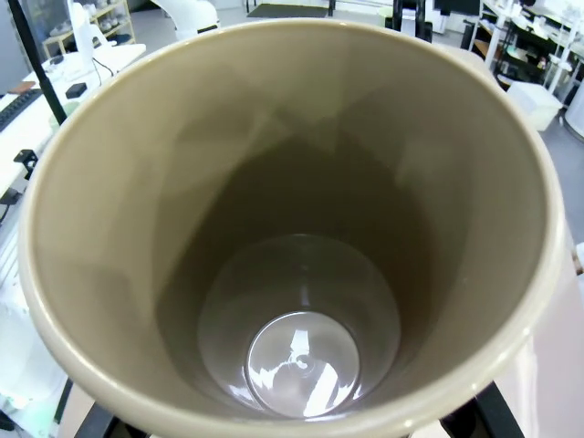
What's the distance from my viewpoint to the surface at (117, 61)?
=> That's 0.91 m.
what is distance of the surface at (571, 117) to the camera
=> 2.08 m, roughly.
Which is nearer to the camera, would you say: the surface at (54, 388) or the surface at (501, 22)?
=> That would be the surface at (54, 388).
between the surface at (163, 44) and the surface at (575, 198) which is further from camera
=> The surface at (163, 44) is farther.
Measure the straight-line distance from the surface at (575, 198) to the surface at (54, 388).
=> I'd say 2.60 m.
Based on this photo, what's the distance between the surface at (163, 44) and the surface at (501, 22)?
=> Looks like 3.21 m.
